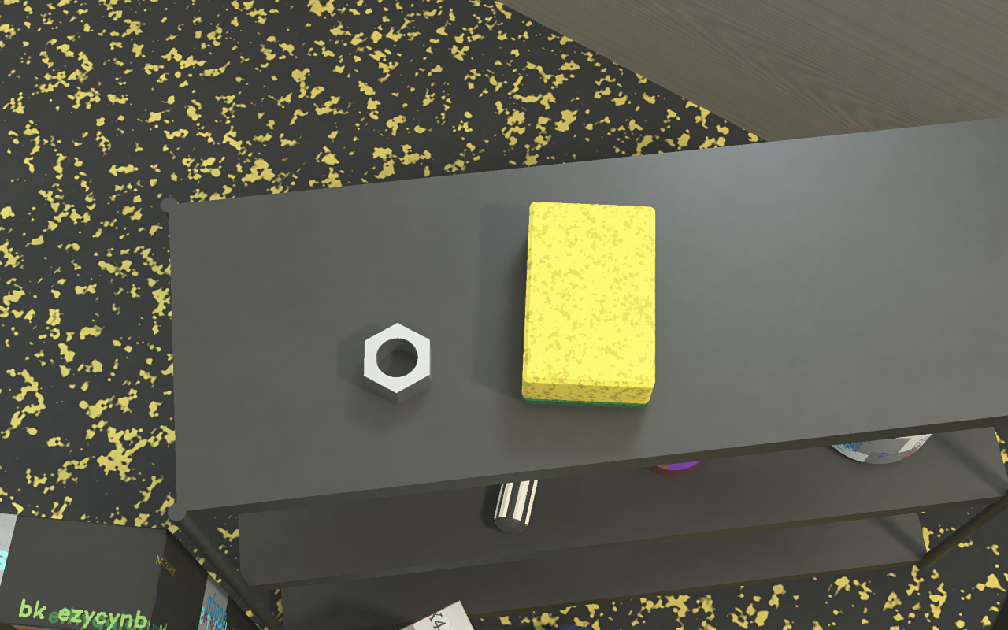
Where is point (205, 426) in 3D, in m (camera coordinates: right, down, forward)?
(-0.148, 0.055, 0.667)

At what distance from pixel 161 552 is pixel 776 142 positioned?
0.39 m

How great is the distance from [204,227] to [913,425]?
0.38 m

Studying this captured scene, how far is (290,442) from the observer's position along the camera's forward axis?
26.15 inches

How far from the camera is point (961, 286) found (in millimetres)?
699

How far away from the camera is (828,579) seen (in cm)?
101.1

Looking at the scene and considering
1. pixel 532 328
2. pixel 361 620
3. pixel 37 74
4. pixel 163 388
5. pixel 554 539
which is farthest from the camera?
pixel 37 74

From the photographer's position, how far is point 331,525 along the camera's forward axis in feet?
2.72

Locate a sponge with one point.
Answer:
(590, 305)

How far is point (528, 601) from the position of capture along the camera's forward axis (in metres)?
0.99

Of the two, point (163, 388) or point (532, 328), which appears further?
point (163, 388)

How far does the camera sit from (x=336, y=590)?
98.9 cm

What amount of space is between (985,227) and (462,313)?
280mm

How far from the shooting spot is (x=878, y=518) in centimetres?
101.2

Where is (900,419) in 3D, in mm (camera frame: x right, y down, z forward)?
(197, 52, 670)

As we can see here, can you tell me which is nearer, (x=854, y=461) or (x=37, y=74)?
(x=854, y=461)

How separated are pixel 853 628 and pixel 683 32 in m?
0.49

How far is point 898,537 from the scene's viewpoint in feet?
3.30
